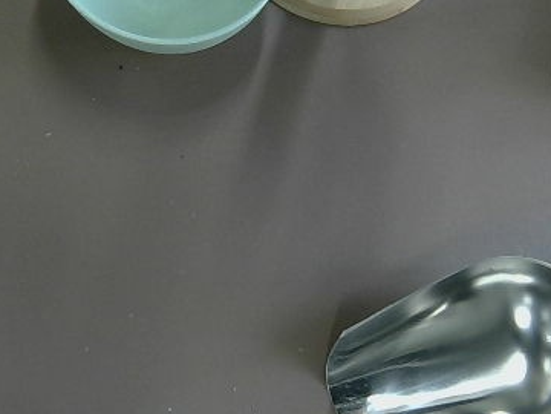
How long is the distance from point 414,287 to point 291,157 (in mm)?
107

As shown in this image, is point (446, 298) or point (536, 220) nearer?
point (446, 298)

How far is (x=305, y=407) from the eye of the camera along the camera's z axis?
0.401 meters

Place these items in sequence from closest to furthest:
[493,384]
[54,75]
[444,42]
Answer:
[493,384] → [54,75] → [444,42]

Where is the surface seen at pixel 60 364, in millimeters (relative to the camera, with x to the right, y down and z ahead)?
(-120, 87, 390)

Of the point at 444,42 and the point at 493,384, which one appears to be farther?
the point at 444,42

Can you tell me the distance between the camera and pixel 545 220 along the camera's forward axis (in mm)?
438

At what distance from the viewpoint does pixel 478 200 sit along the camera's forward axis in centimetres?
43.5

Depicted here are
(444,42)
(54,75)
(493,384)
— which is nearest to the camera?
(493,384)

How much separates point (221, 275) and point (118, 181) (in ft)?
0.266

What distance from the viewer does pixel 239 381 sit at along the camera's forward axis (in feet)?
1.310

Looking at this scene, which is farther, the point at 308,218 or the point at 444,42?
the point at 444,42

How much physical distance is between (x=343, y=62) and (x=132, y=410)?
9.52 inches

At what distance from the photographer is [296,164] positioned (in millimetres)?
426

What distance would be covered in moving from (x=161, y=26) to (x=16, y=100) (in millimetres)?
96

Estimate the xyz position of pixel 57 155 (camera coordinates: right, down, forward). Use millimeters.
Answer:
(-127, -30, 411)

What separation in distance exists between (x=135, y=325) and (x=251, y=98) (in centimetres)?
15.1

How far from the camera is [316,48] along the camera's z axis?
441 mm

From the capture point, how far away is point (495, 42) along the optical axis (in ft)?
1.496

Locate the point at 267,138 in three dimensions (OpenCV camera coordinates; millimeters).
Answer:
(-5, -41, 427)

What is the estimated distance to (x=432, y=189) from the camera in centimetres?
43.3

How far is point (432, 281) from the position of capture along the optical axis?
422mm

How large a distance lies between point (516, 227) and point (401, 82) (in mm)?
114
